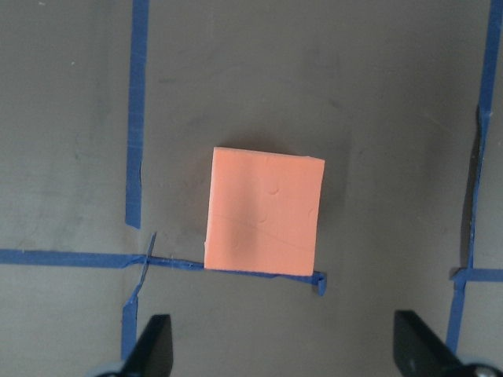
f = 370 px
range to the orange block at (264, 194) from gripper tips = 62 millimetres
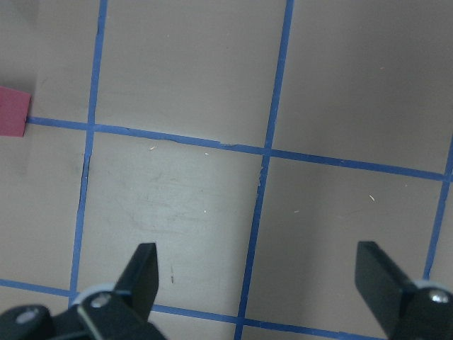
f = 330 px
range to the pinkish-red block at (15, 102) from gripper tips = 405 millimetres
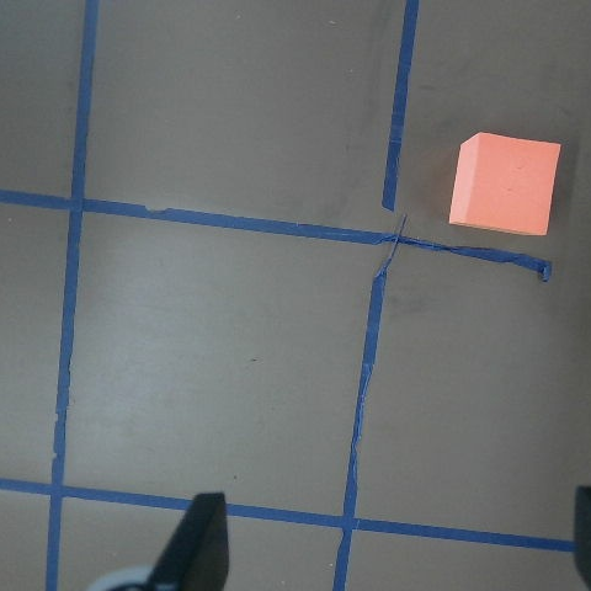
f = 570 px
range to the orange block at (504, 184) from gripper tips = 284 millimetres
